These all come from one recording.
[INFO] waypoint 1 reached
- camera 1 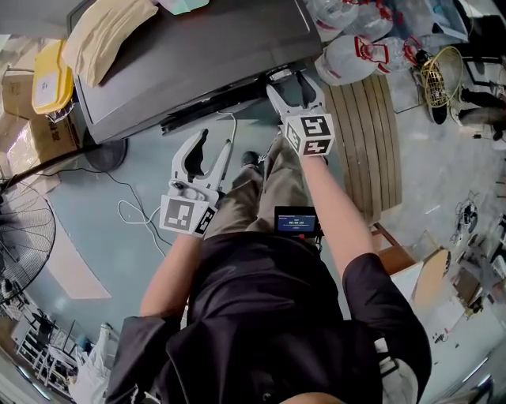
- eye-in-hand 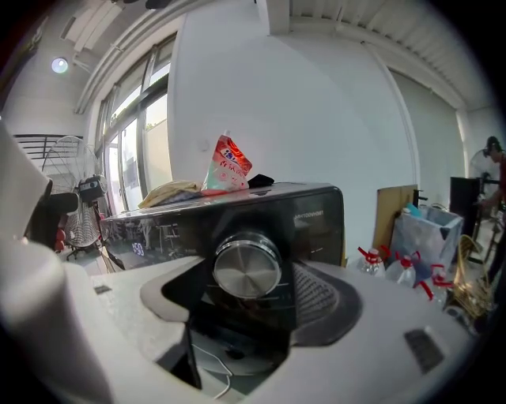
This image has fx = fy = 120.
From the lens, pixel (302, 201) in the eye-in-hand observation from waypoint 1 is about 0.096 m away.
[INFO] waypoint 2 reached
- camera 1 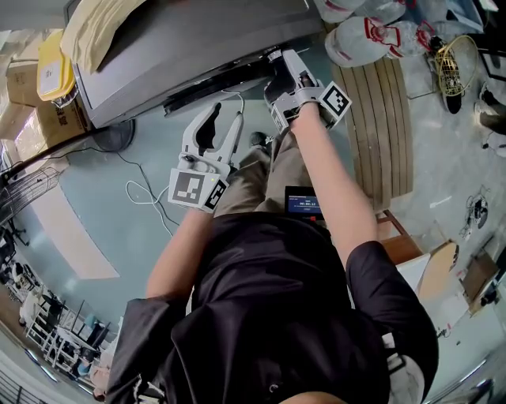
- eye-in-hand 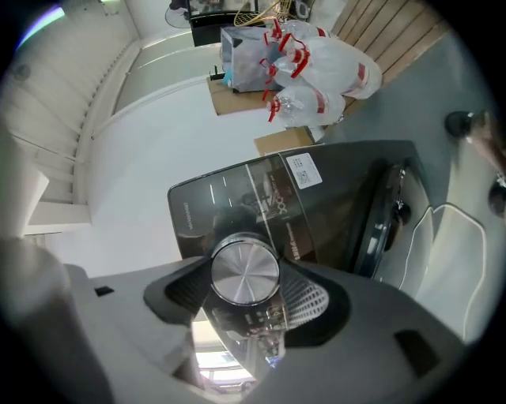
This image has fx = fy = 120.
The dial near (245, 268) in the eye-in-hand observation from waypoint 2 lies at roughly 0.087 m from the camera.
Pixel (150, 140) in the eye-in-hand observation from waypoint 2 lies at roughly 0.832 m from the camera.
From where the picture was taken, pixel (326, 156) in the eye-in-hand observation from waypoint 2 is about 0.138 m away.
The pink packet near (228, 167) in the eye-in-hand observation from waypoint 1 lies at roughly 0.373 m from the camera.
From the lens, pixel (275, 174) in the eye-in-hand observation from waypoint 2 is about 0.126 m away.
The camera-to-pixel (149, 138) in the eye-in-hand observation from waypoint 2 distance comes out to 0.832 m.
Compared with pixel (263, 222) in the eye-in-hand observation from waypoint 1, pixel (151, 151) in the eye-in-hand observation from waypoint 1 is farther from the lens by 1.276 m.
